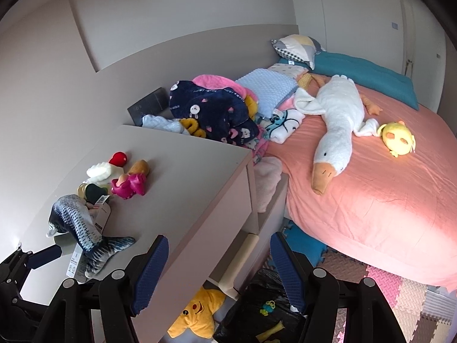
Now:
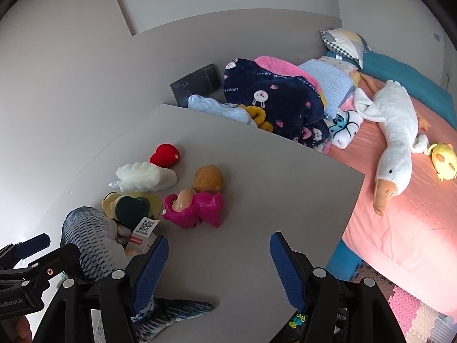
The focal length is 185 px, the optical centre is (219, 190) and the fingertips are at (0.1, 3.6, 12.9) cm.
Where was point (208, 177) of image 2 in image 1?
[137, 165]
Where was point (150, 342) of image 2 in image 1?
[100, 270]
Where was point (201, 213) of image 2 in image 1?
[131, 186]
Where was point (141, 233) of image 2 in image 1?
[99, 203]
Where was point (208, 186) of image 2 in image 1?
[136, 171]
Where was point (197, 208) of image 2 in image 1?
[129, 183]
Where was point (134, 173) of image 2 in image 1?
[97, 170]
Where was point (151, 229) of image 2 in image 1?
[104, 200]
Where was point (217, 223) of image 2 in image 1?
[142, 192]
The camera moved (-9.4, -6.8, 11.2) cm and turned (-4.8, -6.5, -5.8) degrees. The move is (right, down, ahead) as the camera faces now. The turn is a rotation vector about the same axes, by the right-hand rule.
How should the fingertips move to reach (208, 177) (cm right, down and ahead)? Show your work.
Same point in image 1: (137, 165)
Lens distortion: too large to triangulate
Estimated depth: about 20.8 cm
Right of the camera = (x - centre x) * depth / focal length = (208 - 219) * 20.8 / 185 = -1.2 cm
Down from the camera = (y - centre y) * depth / focal length = (177 - 190) * 20.8 / 185 = -1.5 cm
Offset = (right, down, depth) - fingertips = (-1.2, -1.5, 20.8) - (0.1, 3.6, 12.9) = (-1.3, -5.1, 7.9) cm
Would the fingertips close on that exact spot? no
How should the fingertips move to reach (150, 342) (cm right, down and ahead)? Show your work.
Same point in image 1: (100, 270)
Lens distortion: too large to triangulate
Estimated depth: about 13.3 cm
Right of the camera: about -7.2 cm
Down from the camera: about 15.8 cm
Offset = (right, down, depth) - fingertips = (-7.2, 15.8, 13.3) - (0.1, 3.6, 12.9) = (-7.3, 12.2, 0.4) cm
Would the fingertips close on that exact spot? no
